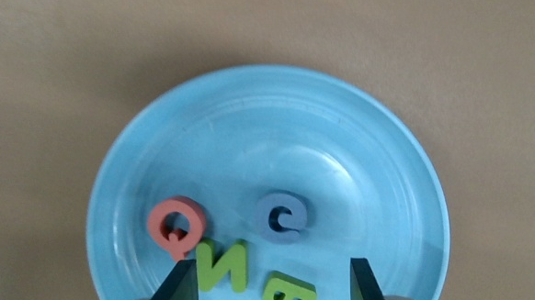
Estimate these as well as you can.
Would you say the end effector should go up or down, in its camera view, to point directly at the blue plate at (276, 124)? up
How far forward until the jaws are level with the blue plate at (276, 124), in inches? approximately 1.6 inches
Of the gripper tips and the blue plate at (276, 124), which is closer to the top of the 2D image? the blue plate at (276, 124)
